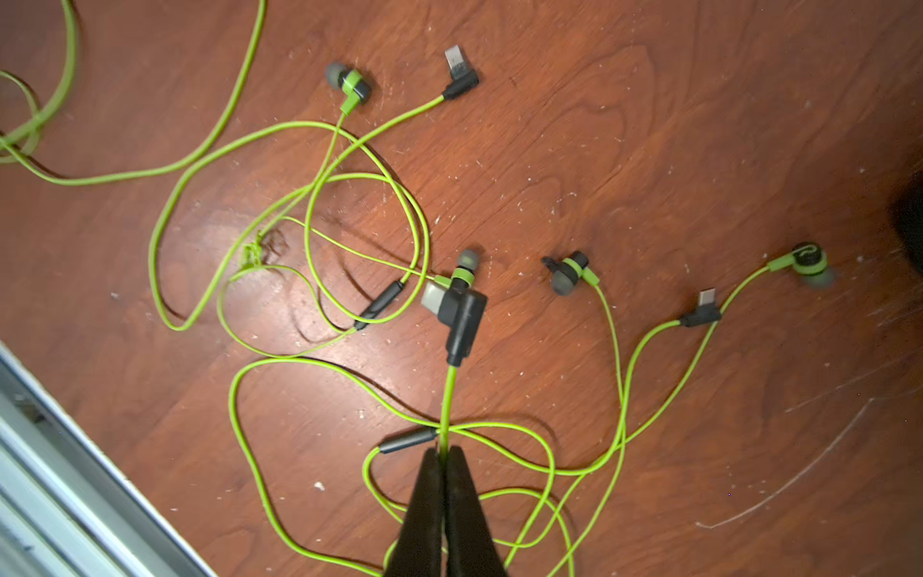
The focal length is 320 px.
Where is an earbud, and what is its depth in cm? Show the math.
Location: (572, 269)
Endpoints: (551, 277), (587, 265)
Size in pixels = √((587 - 551)² + (277 - 265)²) = 38 px
Actual size ≈ 2.1 cm
Depth = focal length × actual size / size in pixels = 320 × 2.1 / 38 = 17.7 cm
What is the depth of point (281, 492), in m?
0.208
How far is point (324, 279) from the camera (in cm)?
18.7
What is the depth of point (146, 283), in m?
0.195
